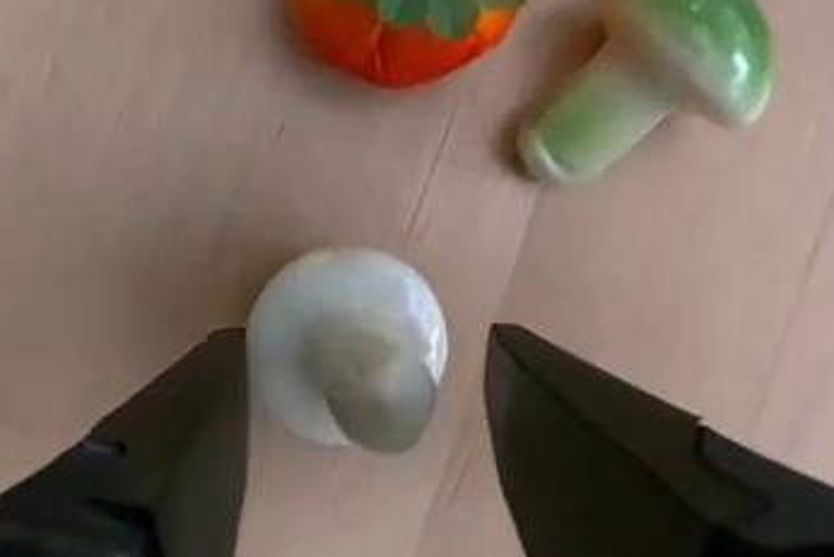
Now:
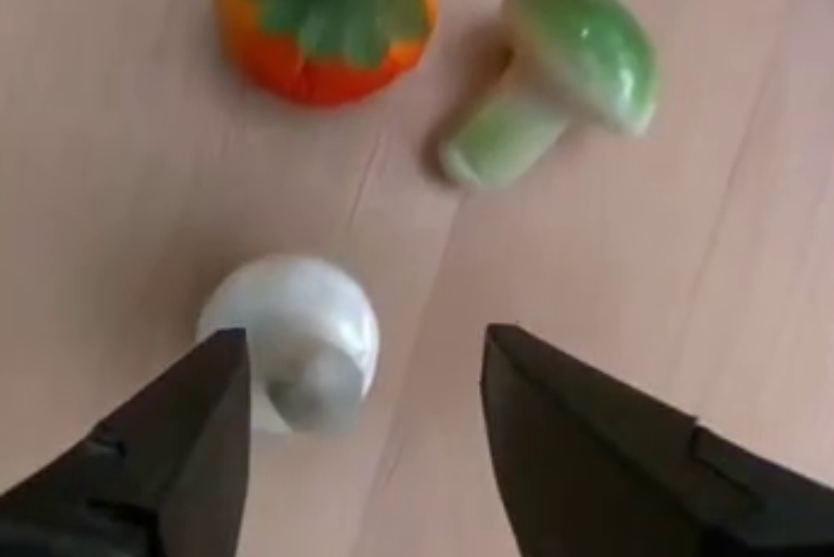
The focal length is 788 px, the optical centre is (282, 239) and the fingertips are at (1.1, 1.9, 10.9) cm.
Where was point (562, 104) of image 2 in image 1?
[665, 88]
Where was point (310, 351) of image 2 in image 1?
[371, 354]
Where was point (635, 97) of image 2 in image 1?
[750, 80]
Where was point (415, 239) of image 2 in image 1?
[489, 235]
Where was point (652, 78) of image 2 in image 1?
[768, 59]
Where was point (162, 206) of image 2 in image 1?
[211, 194]
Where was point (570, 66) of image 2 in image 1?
[679, 43]
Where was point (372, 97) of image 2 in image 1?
[450, 78]
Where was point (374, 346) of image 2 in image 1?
[442, 350]
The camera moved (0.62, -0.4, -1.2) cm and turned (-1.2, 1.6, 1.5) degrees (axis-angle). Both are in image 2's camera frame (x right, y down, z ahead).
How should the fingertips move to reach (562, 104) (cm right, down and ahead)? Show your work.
Same point in image 1: (665, 88)
Lens distortion: small
Without the rotation = (665, 88) rotated by (1.2, -1.6, -1.5) degrees = (636, 63)
Parallax in x = 636 − 562 = 74 px
Pixels from centre = 636 − 282 = 354 px
Depth = (focal length × move right − pixels from centre × move ahead) / parallax = (788 × 0.62 − 354 × (-1.2)) / 74 = (488.56 − (-424.8)) / 74 = 913.36 / 74 = 12.3 cm
Right of the camera = (x − centre x) × depth / focal length = (562 − 282) × 12.3 / 788 = 4.4 cm
Down from the camera = (y − centre y) × depth / focal length = (104 − 239) × 12.3 / 788 = -2.1 cm
Offset = (right, down, depth) − fingertips = (4.4, -2.1, 12.3) − (1.1, 1.9, 10.9) = (3.3, -4.0, 1.4) cm
Between the fingers? no
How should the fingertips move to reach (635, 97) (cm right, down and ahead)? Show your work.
Same point in image 1: (750, 80)
Lens distortion: small
Without the rotation = (750, 80) rotated by (1.2, -1.6, -1.5) degrees = (718, 54)
Parallax in x = 718 − 635 = 83 px
Pixels from centre = 718 − 282 = 436 px
Depth = (focal length × move right − pixels from centre × move ahead) / parallax = (788 × 0.62 − 436 × (-1.2)) / 83 = (488.56 − (-523.2)) / 83 = 1011.76 / 83 = 12.2 cm
Right of the camera = (x − centre x) × depth / focal length = (635 − 282) × 12.2 / 788 = 5.5 cm
Down from the camera = (y − centre y) × depth / focal length = (97 − 239) × 12.2 / 788 = -2.2 cm
Offset = (right, down, depth) − fingertips = (5.5, -2.2, 12.2) − (1.1, 1.9, 10.9) = (4.4, -4.1, 1.3) cm
Between the fingers? no
